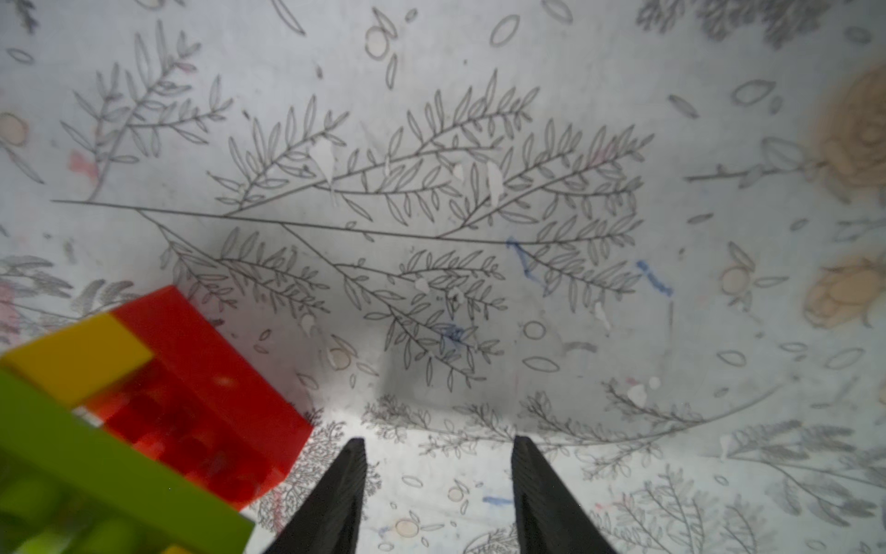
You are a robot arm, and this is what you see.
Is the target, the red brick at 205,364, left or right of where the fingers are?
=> Left.
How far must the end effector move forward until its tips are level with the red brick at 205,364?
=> Approx. 0.9 centimeters.
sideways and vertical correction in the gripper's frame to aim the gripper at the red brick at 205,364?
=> Left: 7.0 centimeters; up: 2.5 centimeters.
